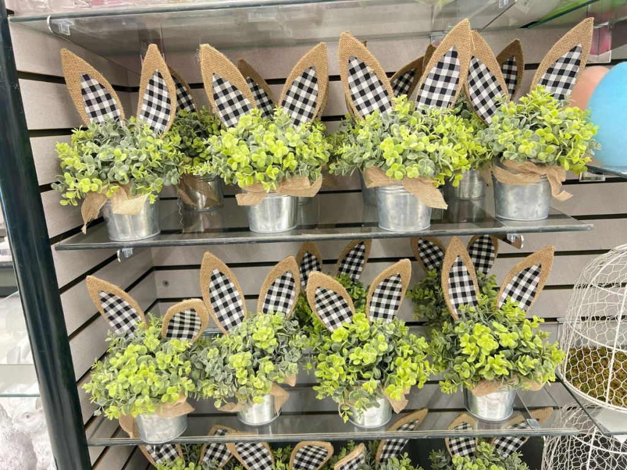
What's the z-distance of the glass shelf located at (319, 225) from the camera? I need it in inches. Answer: Around 42.7 in.
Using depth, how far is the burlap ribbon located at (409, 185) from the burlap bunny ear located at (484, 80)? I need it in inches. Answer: Around 8.8 in.
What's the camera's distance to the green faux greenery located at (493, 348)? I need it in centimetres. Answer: Around 101.9 cm.
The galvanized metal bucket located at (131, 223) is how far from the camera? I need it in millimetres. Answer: Around 1038 mm.
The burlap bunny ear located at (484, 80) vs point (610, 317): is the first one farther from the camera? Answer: No.
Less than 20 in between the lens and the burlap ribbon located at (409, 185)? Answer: No.
